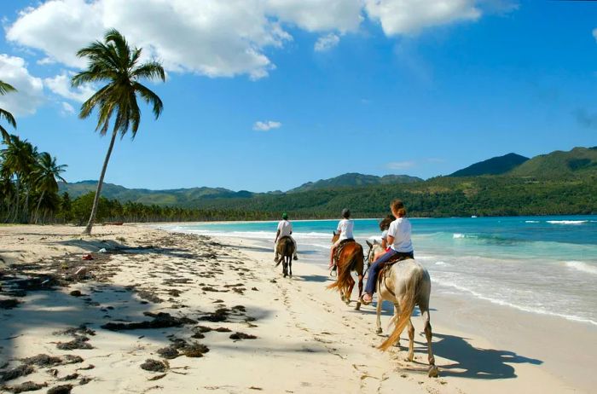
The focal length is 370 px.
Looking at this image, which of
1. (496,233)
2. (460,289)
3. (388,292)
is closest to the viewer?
(388,292)

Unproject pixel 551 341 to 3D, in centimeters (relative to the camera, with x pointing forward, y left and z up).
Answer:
(680, -471, -269)

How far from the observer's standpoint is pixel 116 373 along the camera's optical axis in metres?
4.09

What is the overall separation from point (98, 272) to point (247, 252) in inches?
550

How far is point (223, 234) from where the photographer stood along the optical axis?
5572cm

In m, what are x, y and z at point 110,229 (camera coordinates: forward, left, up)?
(36.75, 18.92, -3.30)

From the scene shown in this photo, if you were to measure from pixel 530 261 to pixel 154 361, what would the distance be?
67.0ft

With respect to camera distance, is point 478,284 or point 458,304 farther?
point 478,284

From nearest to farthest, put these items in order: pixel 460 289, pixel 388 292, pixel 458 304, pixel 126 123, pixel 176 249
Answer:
1. pixel 388 292
2. pixel 458 304
3. pixel 460 289
4. pixel 176 249
5. pixel 126 123

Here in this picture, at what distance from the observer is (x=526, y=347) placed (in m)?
6.52

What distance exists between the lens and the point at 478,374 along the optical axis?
17.3 feet

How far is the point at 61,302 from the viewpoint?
21.3 ft

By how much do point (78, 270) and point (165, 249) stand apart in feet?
33.1

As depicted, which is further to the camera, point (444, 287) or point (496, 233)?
point (496, 233)

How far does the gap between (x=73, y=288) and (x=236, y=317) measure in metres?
3.58

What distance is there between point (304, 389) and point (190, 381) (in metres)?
1.29

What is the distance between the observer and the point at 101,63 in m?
22.3

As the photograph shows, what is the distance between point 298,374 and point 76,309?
4.17m

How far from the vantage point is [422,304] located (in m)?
5.61

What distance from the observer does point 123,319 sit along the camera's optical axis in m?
6.01

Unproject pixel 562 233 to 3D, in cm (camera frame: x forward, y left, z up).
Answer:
(4778, -3453, -474)

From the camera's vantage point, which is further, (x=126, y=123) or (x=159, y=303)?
(x=126, y=123)

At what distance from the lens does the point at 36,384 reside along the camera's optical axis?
3666 millimetres
